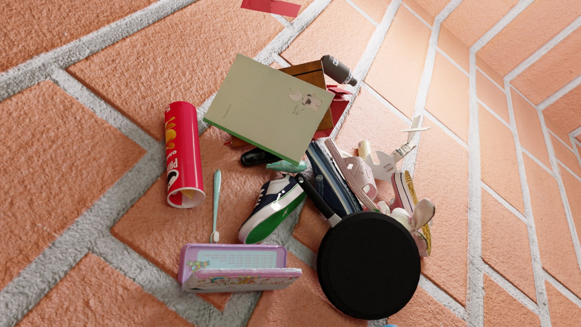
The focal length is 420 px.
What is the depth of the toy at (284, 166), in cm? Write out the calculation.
Edge pixels: (265, 166), (306, 167)
True size parallel to the image plane: about 9.4 cm
Size in the image = sqrt((306 - 265)^2 + (167 - 166)^2) = 41 px
Distance from the camera = focal length * true size / size in the image = 420 * 9.4 / 41 = 96.3 cm
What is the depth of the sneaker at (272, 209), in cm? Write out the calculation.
Edge pixels: (296, 180), (238, 238)
True size parallel to the image plane: about 17.2 cm
Size in the image = sqrt((296 - 238)^2 + (238 - 180)^2) = 82 px
Distance from the camera = focal length * true size / size in the image = 420 * 17.2 / 82 = 88.1 cm
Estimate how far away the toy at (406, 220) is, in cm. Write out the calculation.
Edge pixels: (379, 201), (428, 255)
True size parallel to the image plane: about 18.0 cm
Size in the image = sqrt((428 - 379)^2 + (255 - 201)^2) = 73 px
Distance from the camera = focal length * true size / size in the image = 420 * 18.0 / 73 = 103.6 cm
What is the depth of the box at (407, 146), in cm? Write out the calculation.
Edge pixels: (384, 169), (430, 127)
True size parallel to the image plane: about 18.2 cm
Size in the image = sqrt((430 - 384)^2 + (169 - 127)^2) = 62 px
Distance from the camera = focal length * true size / size in the image = 420 * 18.2 / 62 = 123.3 cm
